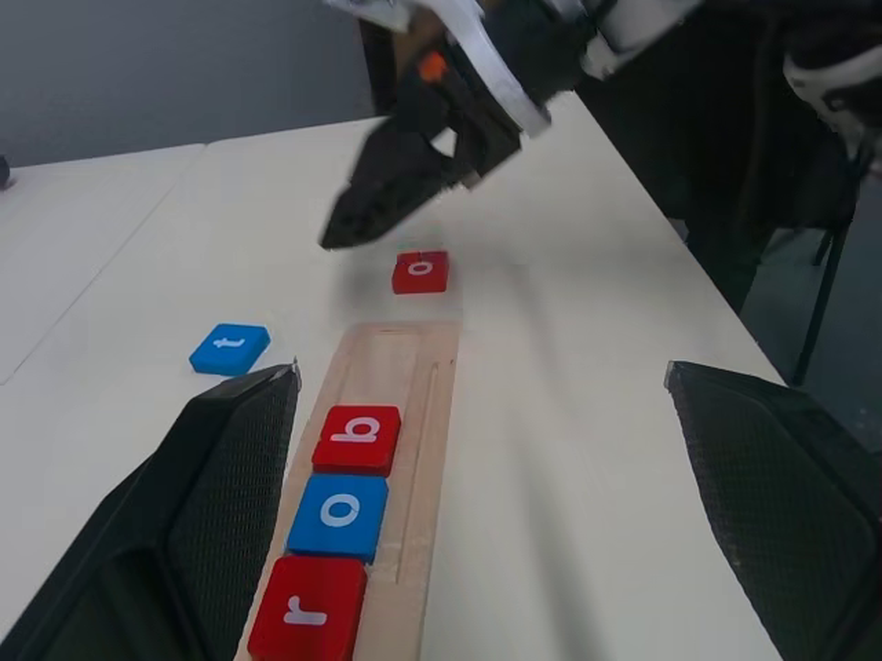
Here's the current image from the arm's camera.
- Give me the range from the camera to the blue tile at pixel (230, 347). A rough figure will do.
- 302 millimeters
- Is it the red tile at pixel (360, 434) or the block at pixel (338, 519) that's farther from the camera?
- the red tile
- Width across the red tile at pixel (360, 434), please. A rough figure will do.
- 34 millimeters
